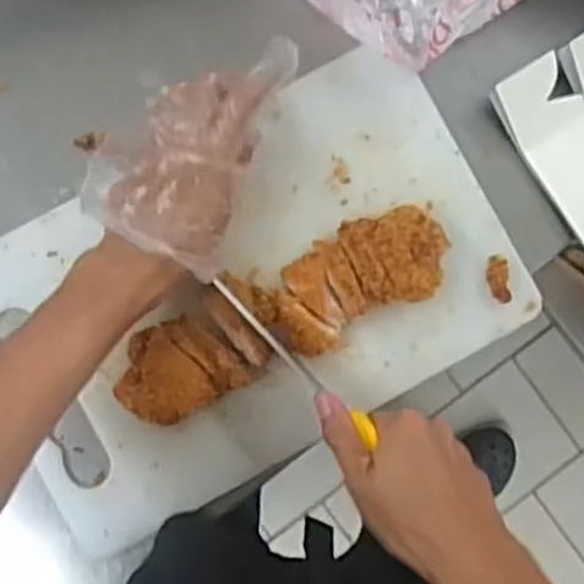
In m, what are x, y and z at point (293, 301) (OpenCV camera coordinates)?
(0.001, 0.007, 0.593)

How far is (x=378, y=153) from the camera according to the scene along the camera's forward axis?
2.013 ft

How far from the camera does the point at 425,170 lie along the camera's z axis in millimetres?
616

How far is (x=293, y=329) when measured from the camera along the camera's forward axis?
1.944ft

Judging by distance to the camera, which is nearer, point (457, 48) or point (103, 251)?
point (103, 251)

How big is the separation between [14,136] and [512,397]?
1.091 m

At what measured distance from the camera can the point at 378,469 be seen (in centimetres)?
52.5

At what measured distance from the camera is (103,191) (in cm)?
54.1

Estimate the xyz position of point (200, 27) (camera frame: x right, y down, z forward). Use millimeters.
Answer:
(-67, -194, 619)

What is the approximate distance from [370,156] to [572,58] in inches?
6.16

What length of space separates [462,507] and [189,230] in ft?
0.752

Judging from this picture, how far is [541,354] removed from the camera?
1.471m

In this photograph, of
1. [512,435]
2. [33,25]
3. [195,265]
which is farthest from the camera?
[512,435]

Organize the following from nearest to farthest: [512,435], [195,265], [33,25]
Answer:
[195,265]
[33,25]
[512,435]

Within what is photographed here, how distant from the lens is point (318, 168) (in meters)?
0.607

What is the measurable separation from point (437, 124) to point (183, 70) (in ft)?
0.620

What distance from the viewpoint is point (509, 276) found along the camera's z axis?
0.613 m

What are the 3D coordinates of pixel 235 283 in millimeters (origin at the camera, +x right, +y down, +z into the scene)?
(-39, -6, 592)

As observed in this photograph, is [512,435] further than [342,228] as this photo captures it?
Yes

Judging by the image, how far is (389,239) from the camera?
59.1cm

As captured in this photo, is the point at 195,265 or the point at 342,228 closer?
the point at 195,265

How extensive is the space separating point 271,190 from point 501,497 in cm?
101.9

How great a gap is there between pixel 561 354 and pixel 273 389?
3.224 feet
